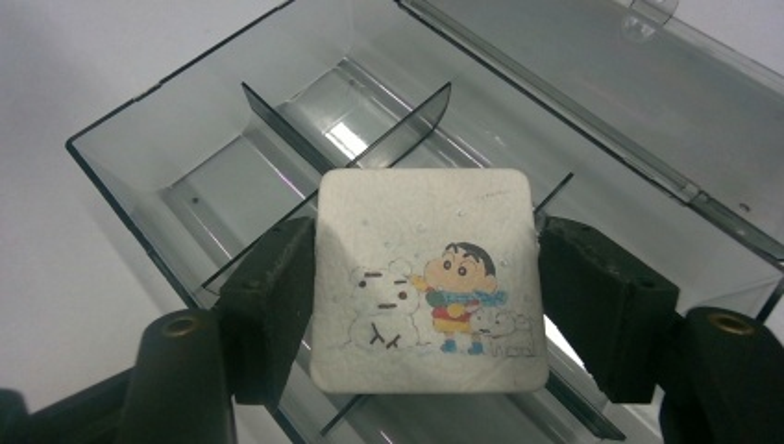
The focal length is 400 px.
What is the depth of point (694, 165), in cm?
17.2
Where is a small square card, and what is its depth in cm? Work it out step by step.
Position in the image: (428, 320)
Endpoints: (317, 280), (537, 280)
Span in pixels = 537 − 317 = 220 px
Physical span ≈ 5.0 cm
Depth = focal length × physical span / span in pixels = 400 × 5.0 / 220 = 9.1 cm
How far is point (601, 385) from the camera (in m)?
0.072
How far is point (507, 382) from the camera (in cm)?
8.5
